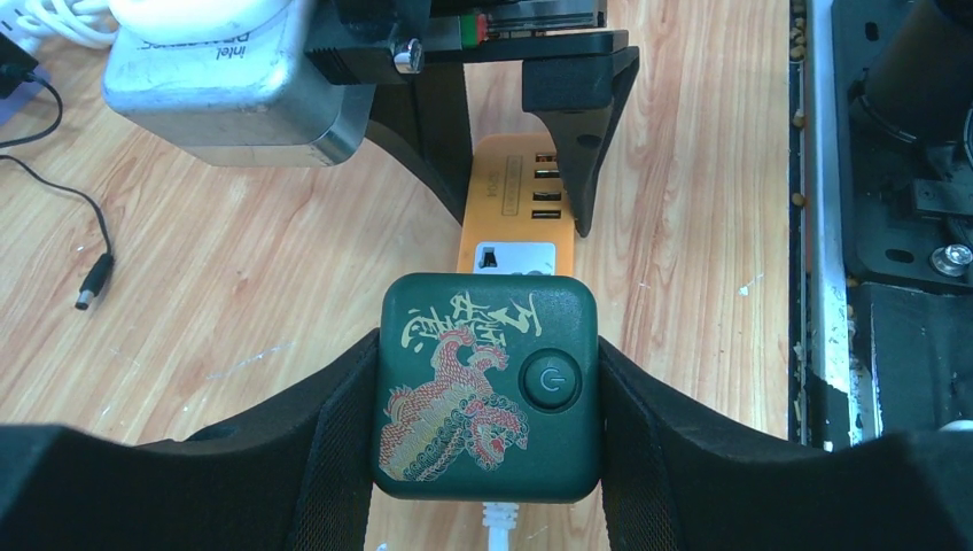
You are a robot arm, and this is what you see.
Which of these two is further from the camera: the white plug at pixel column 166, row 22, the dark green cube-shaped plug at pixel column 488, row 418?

The dark green cube-shaped plug

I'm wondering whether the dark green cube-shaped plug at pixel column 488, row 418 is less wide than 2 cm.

Nope

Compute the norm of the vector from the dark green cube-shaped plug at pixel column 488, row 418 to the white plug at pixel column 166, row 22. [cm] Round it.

9 cm

